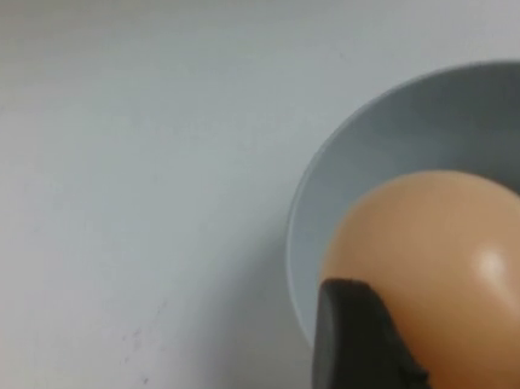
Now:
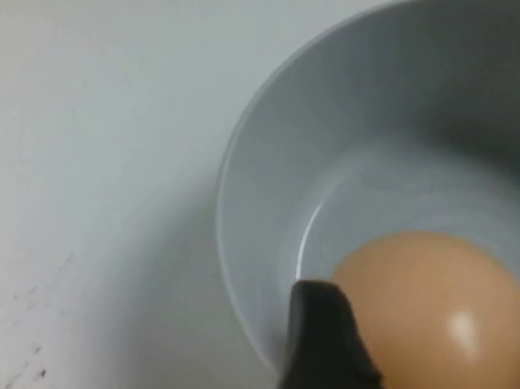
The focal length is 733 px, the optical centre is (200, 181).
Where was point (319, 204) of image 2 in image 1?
hidden
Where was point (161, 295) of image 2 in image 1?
[243, 329]
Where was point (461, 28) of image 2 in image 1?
[473, 95]
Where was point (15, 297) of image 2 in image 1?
[122, 338]
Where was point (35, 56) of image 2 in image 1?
[118, 131]
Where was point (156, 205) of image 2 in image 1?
[232, 254]
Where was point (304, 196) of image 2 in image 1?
hidden
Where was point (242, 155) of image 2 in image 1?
[301, 215]
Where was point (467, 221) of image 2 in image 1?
hidden
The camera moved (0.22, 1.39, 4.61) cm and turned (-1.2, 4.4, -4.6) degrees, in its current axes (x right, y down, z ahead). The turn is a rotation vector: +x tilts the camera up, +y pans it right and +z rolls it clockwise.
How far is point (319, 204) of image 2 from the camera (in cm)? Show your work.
In image 1: hidden, so can't triangulate
Estimated depth ≈ 21.4 cm
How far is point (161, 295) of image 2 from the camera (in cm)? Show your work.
In image 1: (243, 329)
Lens distortion: small
Corrected for the turn = (243, 329) rotated by (1.2, -4.4, 4.6) degrees = (175, 314)
Disparity in y = 314 - 295 = 19 px
Pixels from centre = 314 - 181 = 133 px
Depth = (focal length · move down - pixels from centre · move ahead) / disparity = (733 · 1.39 - 133 · 4.61) / 19 = (1018.87 - 613.13) / 19 = 405.74 / 19 = 21.4 cm
